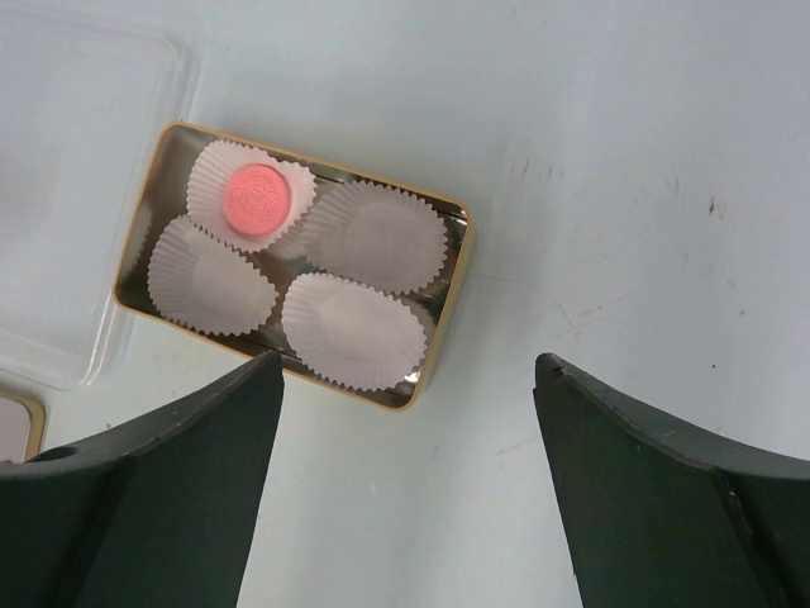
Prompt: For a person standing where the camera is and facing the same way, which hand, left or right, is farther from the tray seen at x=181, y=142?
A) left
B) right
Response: B) right

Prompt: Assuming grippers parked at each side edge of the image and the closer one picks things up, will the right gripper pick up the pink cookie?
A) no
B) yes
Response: A) no

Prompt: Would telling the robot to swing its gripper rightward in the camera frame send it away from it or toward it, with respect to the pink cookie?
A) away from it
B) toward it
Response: A) away from it

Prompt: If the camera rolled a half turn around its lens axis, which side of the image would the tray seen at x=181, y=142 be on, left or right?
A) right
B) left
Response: A) right

